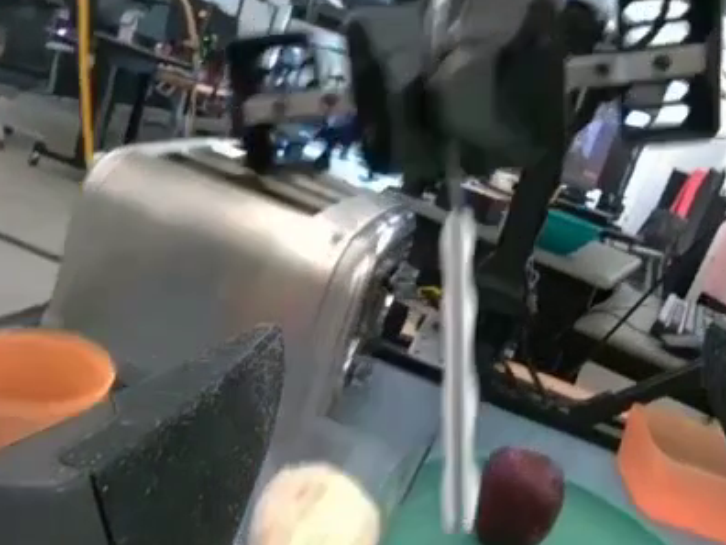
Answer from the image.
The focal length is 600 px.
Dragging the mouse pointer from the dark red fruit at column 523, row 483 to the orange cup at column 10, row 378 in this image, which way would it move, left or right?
left
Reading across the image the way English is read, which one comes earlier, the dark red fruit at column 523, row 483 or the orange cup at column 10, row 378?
the orange cup
